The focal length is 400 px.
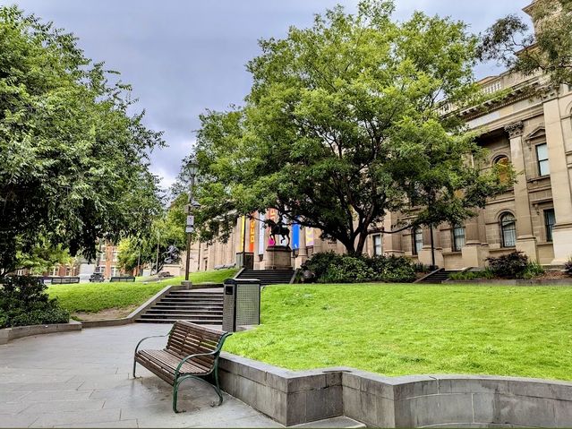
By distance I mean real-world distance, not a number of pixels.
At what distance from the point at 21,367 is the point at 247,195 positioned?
14078 millimetres

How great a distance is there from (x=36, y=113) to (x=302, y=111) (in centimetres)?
1139

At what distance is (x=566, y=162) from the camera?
23.7m

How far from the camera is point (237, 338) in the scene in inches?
328

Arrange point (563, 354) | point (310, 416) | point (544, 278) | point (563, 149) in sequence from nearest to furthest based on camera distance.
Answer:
1. point (310, 416)
2. point (563, 354)
3. point (544, 278)
4. point (563, 149)

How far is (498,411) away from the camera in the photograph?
15.9 feet

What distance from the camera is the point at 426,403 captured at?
4.60 m

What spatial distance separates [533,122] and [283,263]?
67.8 feet

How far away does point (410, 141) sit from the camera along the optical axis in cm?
1841

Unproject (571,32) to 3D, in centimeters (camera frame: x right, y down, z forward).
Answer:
(717, -456, 1011)

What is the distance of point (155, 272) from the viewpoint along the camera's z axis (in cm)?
7185

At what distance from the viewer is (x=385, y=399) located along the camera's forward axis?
435cm

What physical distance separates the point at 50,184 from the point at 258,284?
6759 millimetres

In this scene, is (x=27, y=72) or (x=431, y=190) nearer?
(x=27, y=72)

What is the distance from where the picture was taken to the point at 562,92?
24299mm

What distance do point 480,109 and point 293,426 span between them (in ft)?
98.5

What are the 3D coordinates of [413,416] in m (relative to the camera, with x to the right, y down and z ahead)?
(1.41, 2.23, 4.45)

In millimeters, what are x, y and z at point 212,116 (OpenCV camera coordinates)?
(-5089, -6768, 27884)

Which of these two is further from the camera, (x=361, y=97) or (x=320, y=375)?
(x=361, y=97)

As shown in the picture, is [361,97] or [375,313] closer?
[375,313]

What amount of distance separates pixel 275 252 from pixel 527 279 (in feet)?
60.3

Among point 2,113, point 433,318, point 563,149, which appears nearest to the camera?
point 433,318

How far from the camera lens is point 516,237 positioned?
27330 mm
